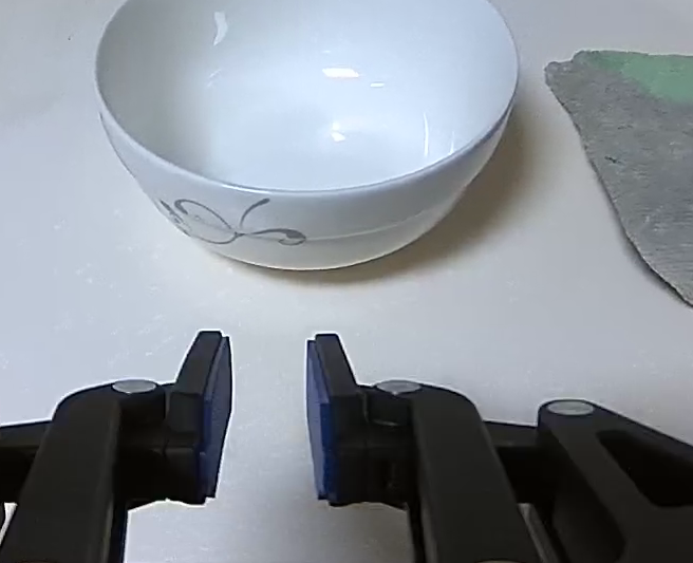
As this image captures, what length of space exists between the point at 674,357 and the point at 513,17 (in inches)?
8.73

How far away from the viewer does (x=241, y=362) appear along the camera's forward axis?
0.284m

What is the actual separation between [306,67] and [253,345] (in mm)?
129

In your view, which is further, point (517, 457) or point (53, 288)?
point (53, 288)

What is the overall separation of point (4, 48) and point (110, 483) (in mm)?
385

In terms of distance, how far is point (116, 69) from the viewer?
284 millimetres

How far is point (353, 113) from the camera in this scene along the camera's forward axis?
1.107ft

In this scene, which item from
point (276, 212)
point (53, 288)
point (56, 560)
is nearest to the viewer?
point (56, 560)

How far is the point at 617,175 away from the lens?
0.320 meters

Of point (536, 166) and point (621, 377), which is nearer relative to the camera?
point (621, 377)

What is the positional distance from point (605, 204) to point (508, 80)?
0.091 metres

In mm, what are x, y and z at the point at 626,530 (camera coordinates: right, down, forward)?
(27, 24, 72)

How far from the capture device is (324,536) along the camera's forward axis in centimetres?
24.6

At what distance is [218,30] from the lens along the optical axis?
324 mm

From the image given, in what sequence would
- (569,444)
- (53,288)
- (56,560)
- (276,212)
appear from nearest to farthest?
(56,560) < (569,444) < (276,212) < (53,288)

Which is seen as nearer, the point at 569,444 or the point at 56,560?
the point at 56,560

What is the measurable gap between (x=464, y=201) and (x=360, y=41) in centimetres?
8.2

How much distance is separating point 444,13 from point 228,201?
133mm

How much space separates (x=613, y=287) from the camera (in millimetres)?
306

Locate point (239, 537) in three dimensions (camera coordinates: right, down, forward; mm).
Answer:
(-33, 82, 245)

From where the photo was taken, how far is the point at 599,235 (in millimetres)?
322

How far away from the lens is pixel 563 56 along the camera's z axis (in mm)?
402

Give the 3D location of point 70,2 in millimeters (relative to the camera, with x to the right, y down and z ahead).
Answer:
(-160, -160, 426)
